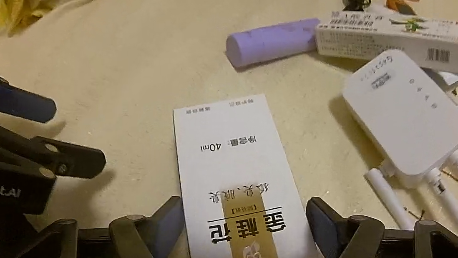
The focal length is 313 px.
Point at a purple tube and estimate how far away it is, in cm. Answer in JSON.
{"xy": [270, 46], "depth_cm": 25.6}
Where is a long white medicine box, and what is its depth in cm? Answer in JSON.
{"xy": [391, 38], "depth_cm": 21.2}
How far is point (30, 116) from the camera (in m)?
0.183
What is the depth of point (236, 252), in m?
0.118
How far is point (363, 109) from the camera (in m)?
0.193
